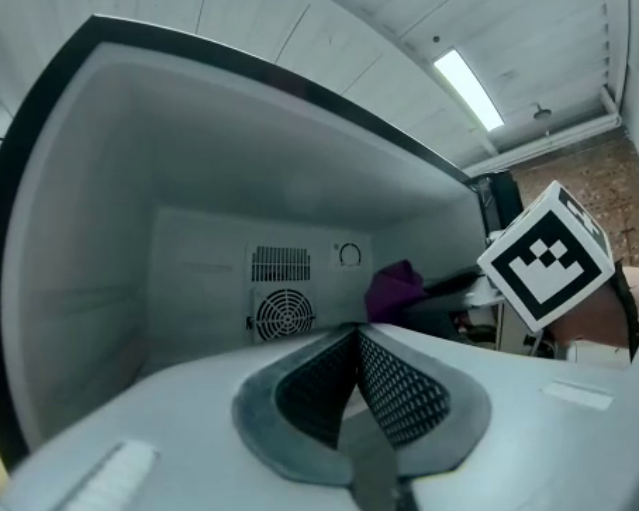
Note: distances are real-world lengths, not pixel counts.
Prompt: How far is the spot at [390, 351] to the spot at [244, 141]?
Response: 144 millimeters.

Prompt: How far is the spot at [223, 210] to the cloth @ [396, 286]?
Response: 227 millimeters.

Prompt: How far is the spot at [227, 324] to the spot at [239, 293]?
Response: 42 millimeters.

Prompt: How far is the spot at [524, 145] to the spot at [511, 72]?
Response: 1238 millimeters.

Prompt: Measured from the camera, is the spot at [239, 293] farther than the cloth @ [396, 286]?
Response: Yep.

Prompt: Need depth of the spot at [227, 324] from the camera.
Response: 266 millimeters.

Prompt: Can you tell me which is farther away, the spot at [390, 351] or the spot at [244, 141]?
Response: The spot at [244, 141].

